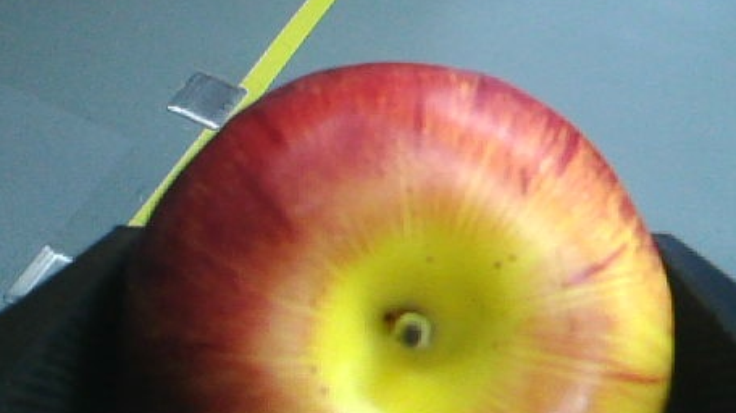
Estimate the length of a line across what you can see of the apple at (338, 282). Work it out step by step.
Actual size ≈ 7.0 cm
Edges: (126, 282), (665, 282)
Apparent size = 665 - 126 = 539 px
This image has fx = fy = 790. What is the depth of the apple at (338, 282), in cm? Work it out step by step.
Depth = focal length * actual size / apparent size = 790 * 7.0 / 539 = 10.3 cm
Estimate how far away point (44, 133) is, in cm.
153.9
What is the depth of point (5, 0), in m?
1.762
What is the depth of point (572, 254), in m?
0.100
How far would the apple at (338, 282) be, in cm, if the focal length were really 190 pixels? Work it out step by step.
Depth = focal length * actual size / apparent size = 190 * 7.0 / 539 = 2.5 cm
